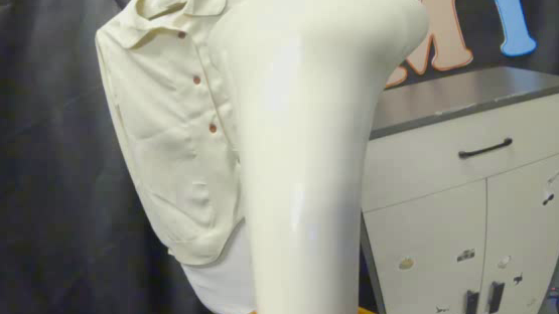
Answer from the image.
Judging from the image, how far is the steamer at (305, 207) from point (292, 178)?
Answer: 0.010 meters
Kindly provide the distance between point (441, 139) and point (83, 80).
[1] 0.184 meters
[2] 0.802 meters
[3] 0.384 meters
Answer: 2
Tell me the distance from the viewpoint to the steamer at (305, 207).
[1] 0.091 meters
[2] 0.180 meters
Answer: 1
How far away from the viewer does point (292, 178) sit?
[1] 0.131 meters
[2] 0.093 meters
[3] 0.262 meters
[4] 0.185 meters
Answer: 2
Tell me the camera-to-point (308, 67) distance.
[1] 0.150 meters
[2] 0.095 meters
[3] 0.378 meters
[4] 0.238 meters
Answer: 2
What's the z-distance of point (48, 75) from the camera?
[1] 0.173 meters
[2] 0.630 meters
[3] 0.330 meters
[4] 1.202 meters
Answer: 2
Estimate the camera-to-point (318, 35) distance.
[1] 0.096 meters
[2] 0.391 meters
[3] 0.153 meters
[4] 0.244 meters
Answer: 1
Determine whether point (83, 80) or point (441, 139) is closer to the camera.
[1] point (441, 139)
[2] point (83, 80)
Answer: 1
